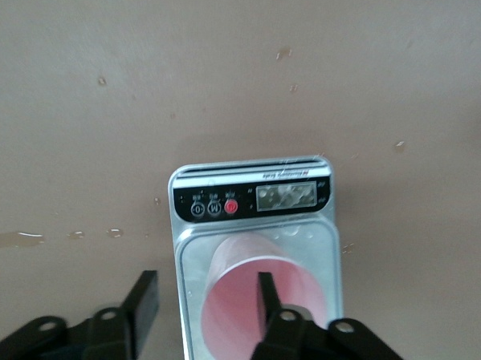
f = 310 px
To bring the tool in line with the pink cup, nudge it right.
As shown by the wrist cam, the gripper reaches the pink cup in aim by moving down.
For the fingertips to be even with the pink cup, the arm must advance 5 cm.
